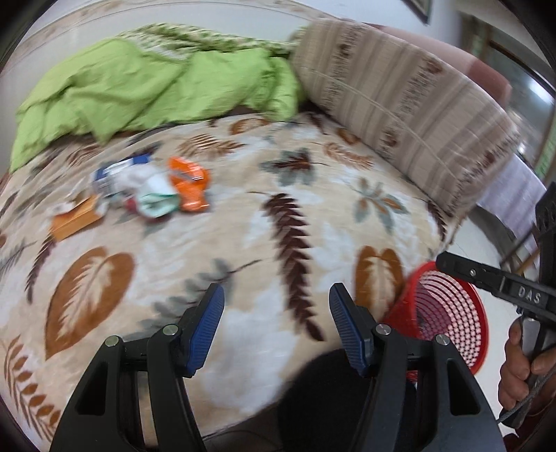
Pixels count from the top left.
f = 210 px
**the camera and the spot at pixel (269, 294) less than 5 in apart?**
nope

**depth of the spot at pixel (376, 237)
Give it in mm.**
312

